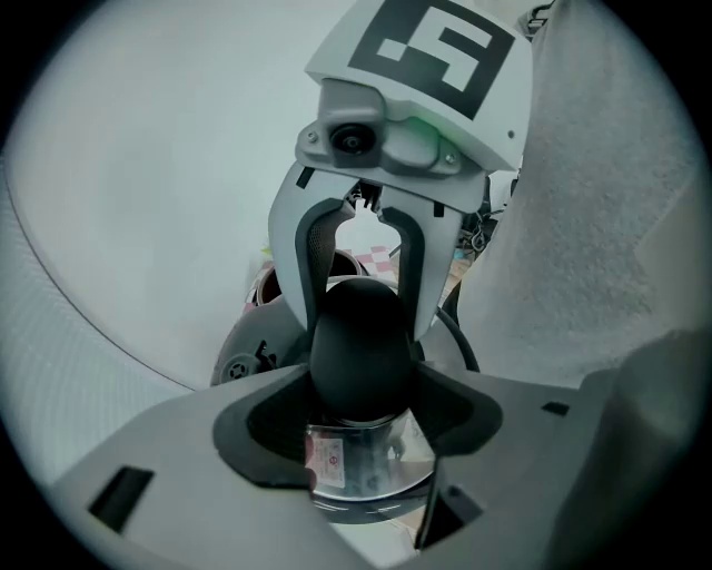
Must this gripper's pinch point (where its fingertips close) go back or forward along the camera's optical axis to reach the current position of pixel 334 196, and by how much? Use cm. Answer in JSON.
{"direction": "back", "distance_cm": 2.7}

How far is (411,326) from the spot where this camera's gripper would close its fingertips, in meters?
0.037

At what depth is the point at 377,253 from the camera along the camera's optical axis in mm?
735

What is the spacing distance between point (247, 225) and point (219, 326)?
0.475 m

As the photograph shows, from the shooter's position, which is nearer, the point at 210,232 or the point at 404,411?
the point at 404,411

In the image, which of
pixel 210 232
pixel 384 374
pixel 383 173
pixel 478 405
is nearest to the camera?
pixel 478 405

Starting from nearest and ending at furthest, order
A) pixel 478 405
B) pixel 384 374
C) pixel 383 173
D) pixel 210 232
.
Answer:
pixel 478 405, pixel 383 173, pixel 384 374, pixel 210 232

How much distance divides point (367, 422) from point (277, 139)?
86.0cm

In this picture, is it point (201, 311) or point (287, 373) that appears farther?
point (201, 311)

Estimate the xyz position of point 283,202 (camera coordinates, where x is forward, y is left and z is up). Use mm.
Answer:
(86, 42, 46)

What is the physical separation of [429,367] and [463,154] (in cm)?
12.4

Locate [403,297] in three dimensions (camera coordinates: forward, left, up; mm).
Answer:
(123, -34, -12)

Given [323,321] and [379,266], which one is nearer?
[323,321]

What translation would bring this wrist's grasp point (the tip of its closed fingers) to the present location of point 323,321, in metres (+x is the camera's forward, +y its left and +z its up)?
(0.005, 0.032, 0.026)

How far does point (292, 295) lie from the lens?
0.108m

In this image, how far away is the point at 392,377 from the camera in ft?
0.319

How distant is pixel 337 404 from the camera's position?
0.292 feet

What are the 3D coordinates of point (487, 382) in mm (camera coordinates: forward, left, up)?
(64, -65, -50)

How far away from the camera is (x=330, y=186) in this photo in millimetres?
81

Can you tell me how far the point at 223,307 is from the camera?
2.095ft

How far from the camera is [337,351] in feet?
0.344

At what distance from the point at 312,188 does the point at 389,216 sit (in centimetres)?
4.5

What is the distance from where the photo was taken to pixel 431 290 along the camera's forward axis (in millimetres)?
98

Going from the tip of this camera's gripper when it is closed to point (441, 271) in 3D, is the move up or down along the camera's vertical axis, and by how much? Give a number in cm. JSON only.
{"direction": "up", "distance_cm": 6.0}

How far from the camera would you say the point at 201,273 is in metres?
0.539

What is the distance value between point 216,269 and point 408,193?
795mm

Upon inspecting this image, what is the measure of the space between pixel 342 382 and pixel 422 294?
0.245ft
